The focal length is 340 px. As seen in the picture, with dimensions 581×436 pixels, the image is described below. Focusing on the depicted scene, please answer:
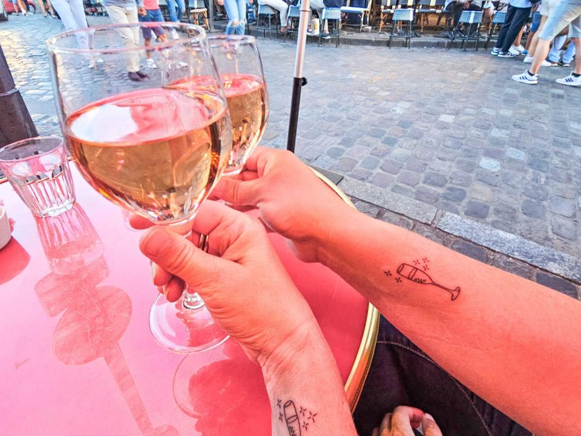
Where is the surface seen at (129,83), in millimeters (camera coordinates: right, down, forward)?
(-322, -268, 676)

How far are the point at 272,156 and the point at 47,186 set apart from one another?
855mm

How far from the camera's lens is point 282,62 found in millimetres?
8672

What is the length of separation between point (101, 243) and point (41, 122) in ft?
15.8

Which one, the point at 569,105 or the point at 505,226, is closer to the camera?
the point at 505,226

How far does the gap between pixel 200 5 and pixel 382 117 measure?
12242 millimetres

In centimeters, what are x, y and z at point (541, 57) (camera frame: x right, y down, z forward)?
(504, -323, 681)

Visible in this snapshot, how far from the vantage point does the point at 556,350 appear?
867mm

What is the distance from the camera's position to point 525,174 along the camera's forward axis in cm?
394

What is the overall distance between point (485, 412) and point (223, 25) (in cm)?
1623

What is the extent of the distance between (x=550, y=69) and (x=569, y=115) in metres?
3.86

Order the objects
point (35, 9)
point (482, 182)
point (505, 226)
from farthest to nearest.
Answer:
point (35, 9), point (482, 182), point (505, 226)

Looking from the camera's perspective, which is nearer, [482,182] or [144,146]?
[144,146]

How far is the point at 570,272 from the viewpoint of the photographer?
2648mm

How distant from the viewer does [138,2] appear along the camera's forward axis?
6066 mm

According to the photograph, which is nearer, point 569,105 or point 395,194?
point 395,194

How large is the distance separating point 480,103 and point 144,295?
6732 millimetres

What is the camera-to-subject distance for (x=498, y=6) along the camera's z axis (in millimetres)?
11453

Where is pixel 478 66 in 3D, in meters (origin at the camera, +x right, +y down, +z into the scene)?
(4.76, -3.84, 8.57)

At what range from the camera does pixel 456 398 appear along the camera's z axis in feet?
4.13

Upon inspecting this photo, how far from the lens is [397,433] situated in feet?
3.70

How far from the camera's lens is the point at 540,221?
3.20 m

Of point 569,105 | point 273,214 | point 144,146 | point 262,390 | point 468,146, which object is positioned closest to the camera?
point 144,146
